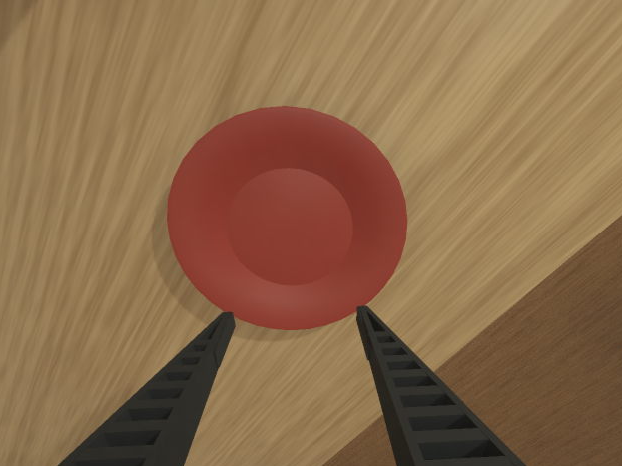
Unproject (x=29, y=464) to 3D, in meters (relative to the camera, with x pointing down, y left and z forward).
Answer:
(0.334, 0.407, 0.339)

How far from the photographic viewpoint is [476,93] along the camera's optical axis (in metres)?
0.172

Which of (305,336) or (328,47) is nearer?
(328,47)

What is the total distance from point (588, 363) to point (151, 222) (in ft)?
7.224

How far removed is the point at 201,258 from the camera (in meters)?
0.205

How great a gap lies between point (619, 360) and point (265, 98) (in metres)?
2.293

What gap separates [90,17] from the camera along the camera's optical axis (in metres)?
0.153

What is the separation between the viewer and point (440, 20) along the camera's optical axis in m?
0.156

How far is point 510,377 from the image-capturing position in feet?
4.476

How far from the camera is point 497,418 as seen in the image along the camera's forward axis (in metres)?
1.506

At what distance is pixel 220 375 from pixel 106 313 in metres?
0.139

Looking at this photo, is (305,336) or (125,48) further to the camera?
(305,336)

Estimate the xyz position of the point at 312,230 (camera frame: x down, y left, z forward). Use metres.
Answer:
(-0.002, -0.001, 0.207)

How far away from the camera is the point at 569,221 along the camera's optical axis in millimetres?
211

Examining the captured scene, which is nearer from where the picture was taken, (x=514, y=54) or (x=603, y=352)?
(x=514, y=54)

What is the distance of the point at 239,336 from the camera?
256 mm

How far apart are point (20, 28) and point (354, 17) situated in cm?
22.2

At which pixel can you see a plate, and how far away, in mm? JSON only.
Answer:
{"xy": [287, 218], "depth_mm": 202}
